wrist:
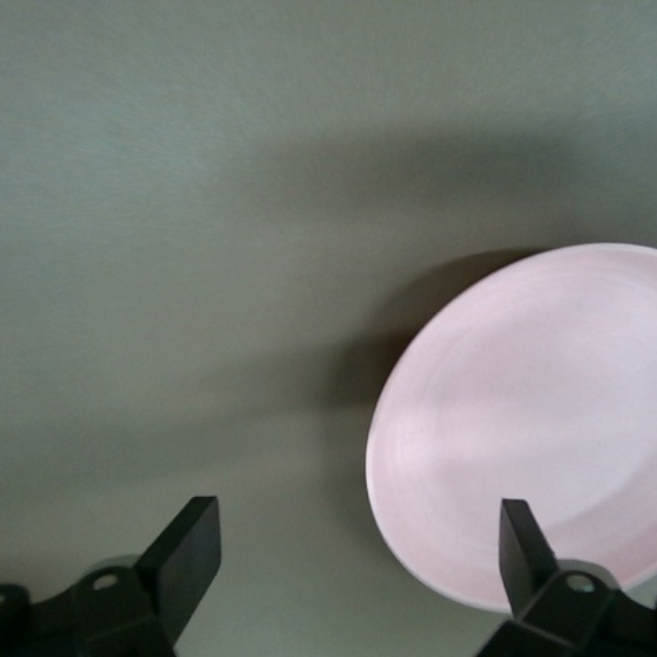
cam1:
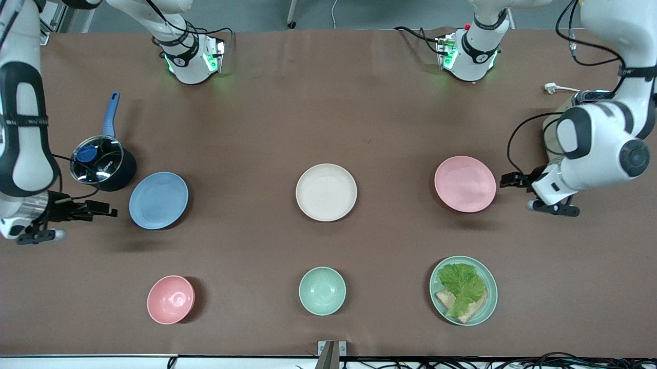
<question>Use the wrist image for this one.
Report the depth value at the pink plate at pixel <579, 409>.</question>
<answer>0.276 m.</answer>
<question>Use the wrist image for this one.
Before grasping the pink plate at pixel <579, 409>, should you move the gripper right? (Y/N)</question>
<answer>Y.</answer>
